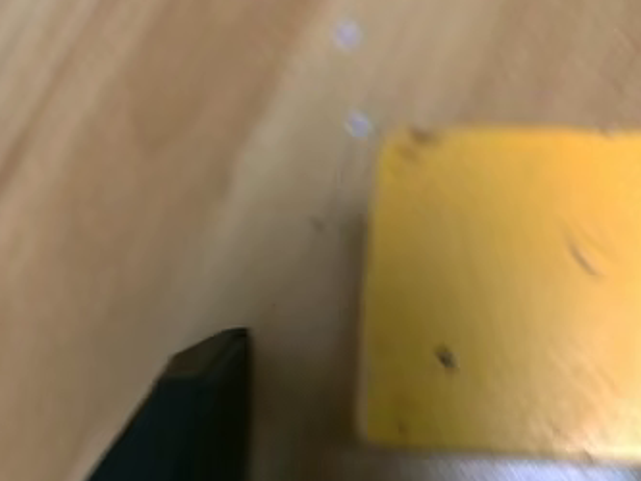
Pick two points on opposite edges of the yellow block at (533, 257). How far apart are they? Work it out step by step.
Real size: about 4.4 cm
Edges: (523, 453), (540, 130)
Size in pixels = sqrt((540 - 523)^2 + (453 - 130)^2) = 323 px
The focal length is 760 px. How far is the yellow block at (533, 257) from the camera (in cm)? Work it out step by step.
Distance from the camera = focal length * real size / size in pixels = 760 * 4.4 / 323 = 10.4 cm
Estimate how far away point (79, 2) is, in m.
0.165
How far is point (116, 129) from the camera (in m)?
0.158
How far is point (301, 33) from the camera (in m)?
0.160
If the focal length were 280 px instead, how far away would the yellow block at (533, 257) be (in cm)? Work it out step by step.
Distance from the camera = focal length * real size / size in pixels = 280 * 4.4 / 323 = 3.8 cm
